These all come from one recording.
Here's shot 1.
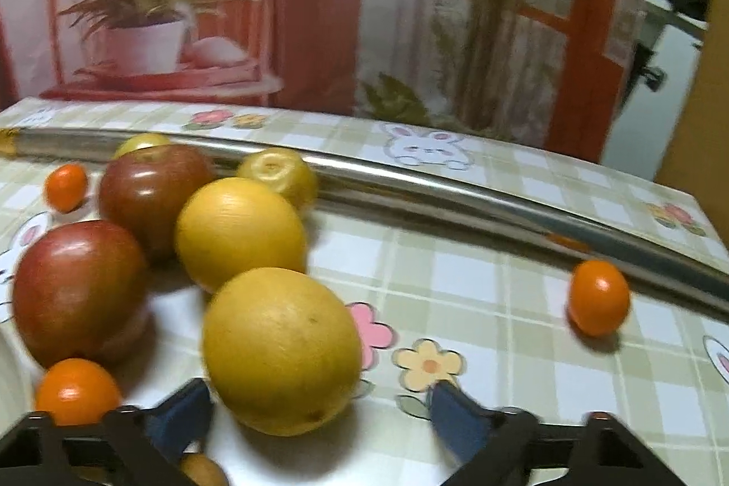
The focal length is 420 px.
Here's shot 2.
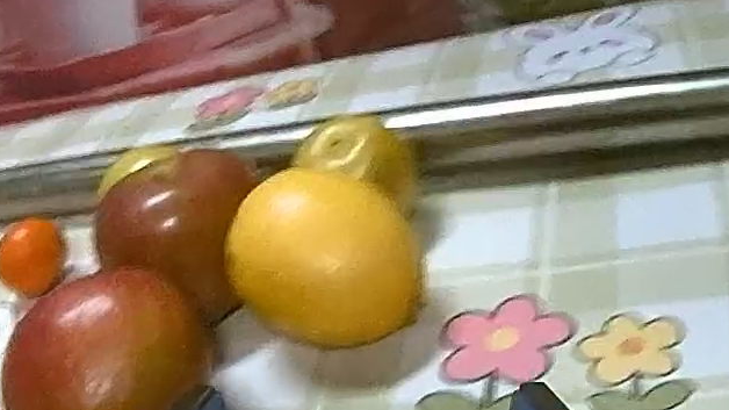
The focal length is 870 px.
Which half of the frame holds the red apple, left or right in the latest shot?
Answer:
Left.
